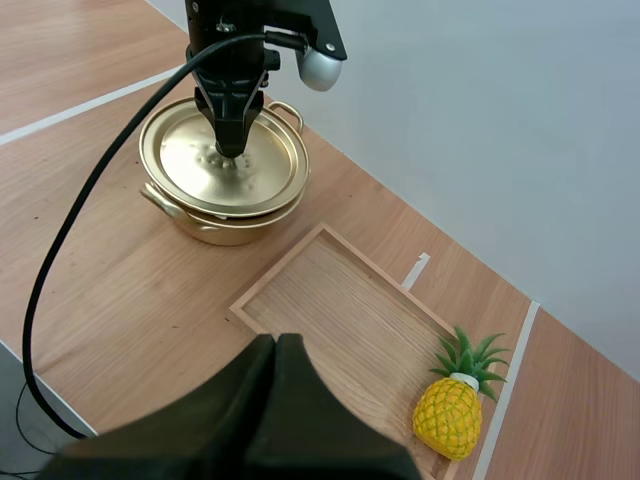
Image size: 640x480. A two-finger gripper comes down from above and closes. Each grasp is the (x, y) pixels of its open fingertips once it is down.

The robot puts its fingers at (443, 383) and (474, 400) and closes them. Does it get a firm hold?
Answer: No

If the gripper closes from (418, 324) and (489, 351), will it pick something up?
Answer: No

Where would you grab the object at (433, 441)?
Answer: [[423, 370], [496, 418]]

